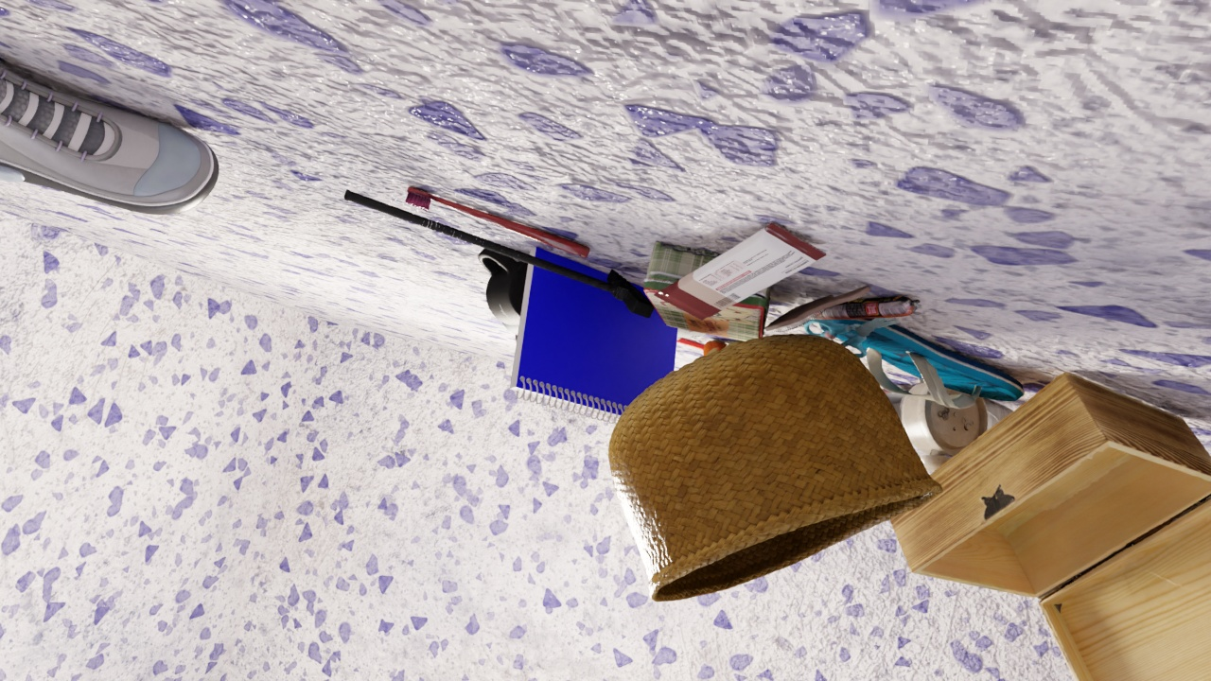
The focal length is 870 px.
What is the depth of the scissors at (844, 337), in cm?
86.4
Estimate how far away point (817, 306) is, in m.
0.805
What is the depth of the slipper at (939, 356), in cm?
96.9
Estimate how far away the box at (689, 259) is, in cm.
87.3
